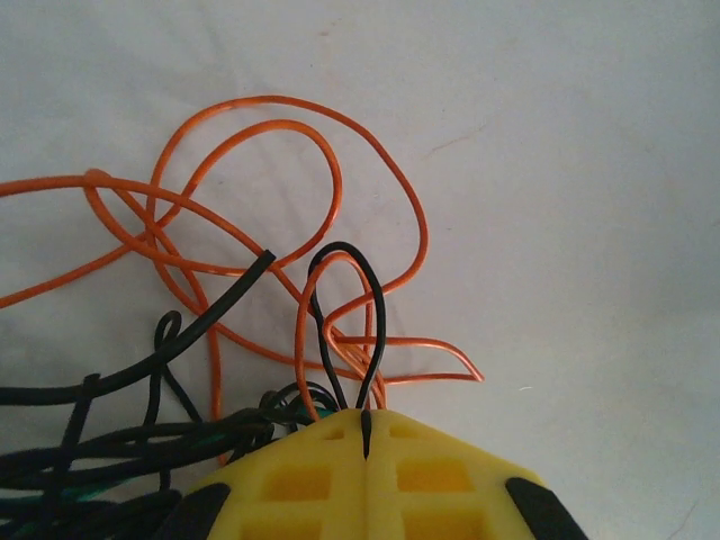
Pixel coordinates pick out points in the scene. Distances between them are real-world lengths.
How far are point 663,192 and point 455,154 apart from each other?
0.12 m

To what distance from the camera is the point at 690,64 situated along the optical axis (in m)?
0.20

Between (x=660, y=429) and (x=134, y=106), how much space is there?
23.2 centimetres

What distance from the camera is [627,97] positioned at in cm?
18.0

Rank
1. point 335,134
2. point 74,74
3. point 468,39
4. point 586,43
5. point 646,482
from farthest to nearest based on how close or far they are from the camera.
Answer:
point 646,482, point 586,43, point 468,39, point 335,134, point 74,74

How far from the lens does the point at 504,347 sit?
0.15 metres

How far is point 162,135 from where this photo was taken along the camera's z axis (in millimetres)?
99

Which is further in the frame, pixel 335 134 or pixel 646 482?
pixel 646 482

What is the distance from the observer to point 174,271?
10.0 cm

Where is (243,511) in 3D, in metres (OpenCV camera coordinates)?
(-0.016, 0.032, 0.058)

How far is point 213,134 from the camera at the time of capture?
0.10 m

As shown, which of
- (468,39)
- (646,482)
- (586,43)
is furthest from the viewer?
(646,482)

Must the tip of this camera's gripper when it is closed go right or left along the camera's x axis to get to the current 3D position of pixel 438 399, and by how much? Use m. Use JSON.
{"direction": "right", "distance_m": 0.022}

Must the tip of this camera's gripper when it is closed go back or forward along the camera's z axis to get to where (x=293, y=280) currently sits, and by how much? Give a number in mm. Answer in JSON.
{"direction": "forward", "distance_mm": 20}

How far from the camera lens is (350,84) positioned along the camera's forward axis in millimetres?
121

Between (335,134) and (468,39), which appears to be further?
(468,39)

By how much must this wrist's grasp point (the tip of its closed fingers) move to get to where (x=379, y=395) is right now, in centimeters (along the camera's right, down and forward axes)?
(0.4, 0.0, 2.9)

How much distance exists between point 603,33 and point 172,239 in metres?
0.18

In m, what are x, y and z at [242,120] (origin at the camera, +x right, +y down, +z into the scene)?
(-0.029, -0.036, 0.107)

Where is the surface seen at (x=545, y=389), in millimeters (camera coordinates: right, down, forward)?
(66, 43, 158)

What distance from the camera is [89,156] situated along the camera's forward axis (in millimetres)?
93

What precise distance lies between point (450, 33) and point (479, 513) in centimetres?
13.2

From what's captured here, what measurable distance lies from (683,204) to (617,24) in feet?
0.28

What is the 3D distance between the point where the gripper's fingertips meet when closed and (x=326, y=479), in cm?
2.6

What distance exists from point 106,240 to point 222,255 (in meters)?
0.02

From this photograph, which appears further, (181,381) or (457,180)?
(457,180)

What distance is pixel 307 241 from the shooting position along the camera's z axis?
114 millimetres
